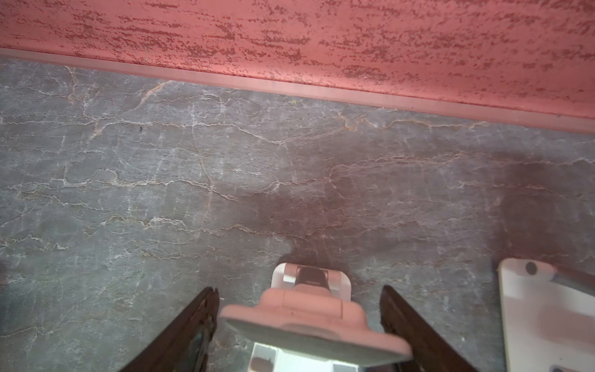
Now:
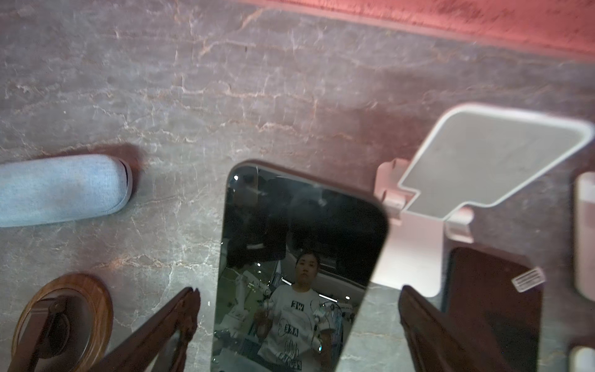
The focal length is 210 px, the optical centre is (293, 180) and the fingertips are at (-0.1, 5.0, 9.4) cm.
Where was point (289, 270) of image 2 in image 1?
out of view
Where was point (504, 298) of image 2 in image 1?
out of view
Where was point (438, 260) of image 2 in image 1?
out of view
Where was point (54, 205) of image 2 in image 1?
out of view
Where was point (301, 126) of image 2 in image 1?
[193, 218]
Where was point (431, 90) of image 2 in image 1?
[339, 165]
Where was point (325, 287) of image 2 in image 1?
out of view
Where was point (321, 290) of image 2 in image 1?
out of view
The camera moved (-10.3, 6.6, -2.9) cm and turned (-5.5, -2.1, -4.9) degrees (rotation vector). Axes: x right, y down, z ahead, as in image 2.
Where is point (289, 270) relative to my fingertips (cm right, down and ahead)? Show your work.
In image 1: out of view, so can't triangulate
Estimated depth ≈ 9.7 cm
Right of the camera ≈ -0.2 cm
Down from the camera ≈ 3.9 cm
From the fingertips = (right, down, depth) − fingertips = (-0.2, 3.9, 9.7) − (-0.1, 5.0, 9.4) = (-0.1, -1.1, 0.3) cm
Between the fingers? maybe
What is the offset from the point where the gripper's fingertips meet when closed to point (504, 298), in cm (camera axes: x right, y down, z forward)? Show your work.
In image 1: out of view, so can't triangulate
Estimated depth ≈ 17.9 cm
Right of the camera ≈ 18.0 cm
Down from the camera ≈ 9.4 cm
From the fingertips = (right, down, depth) − fingertips = (18.0, 9.4, 17.9) − (-0.1, 5.0, 9.4) = (18.1, 4.4, 8.5) cm
Between the fingers? no
